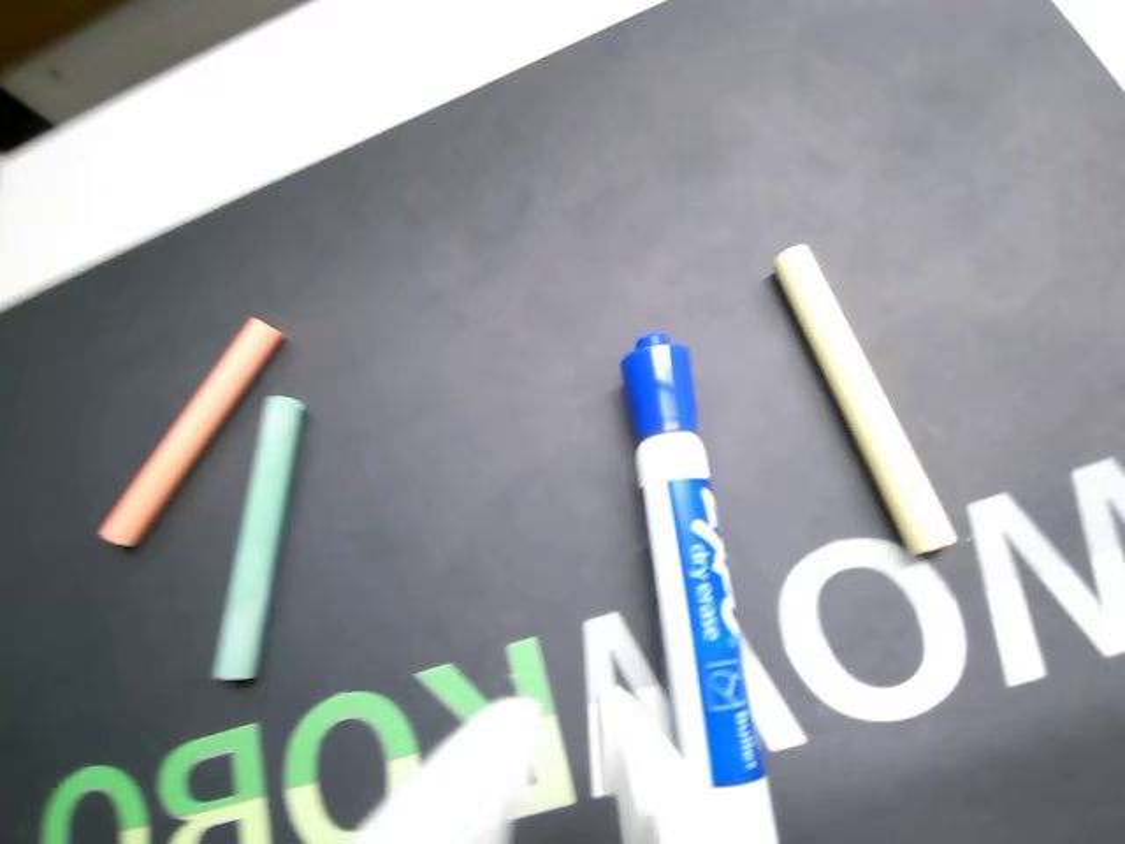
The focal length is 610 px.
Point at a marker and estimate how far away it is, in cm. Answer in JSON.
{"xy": [721, 746], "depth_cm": 12.6}
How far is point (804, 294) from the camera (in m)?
0.15
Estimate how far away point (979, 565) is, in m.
0.14
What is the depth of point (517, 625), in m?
0.16
